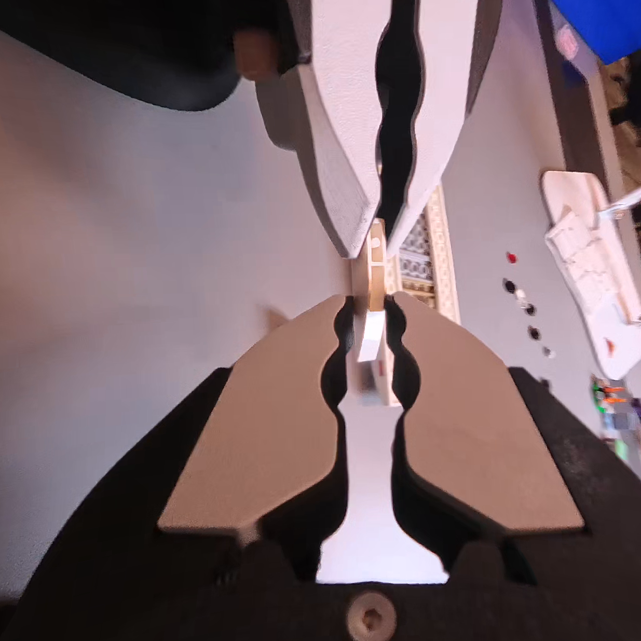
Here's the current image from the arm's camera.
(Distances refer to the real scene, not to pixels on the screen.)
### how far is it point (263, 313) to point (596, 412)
Approx. 0.340 metres.

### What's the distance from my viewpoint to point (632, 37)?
Approx. 0.576 metres.

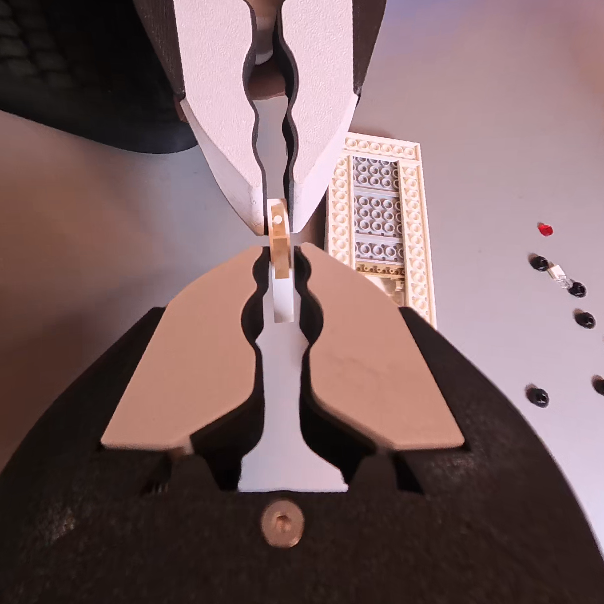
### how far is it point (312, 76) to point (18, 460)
Approx. 0.136 metres.

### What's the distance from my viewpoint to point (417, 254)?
Approx. 0.220 metres.

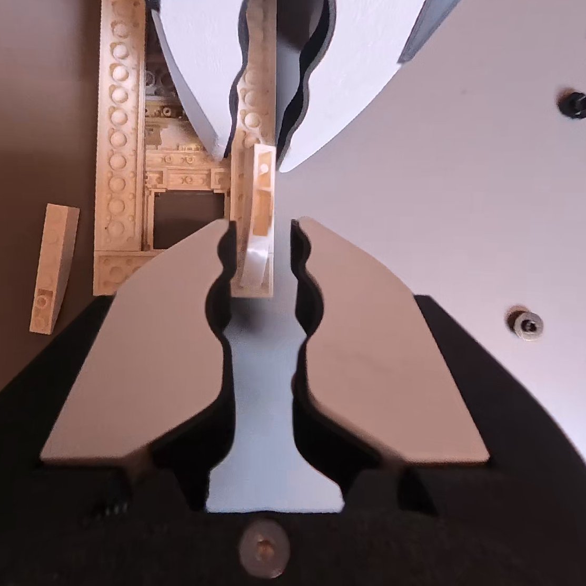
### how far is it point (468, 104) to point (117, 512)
Approx. 0.178 metres.

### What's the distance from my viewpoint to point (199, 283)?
Approx. 0.098 metres.

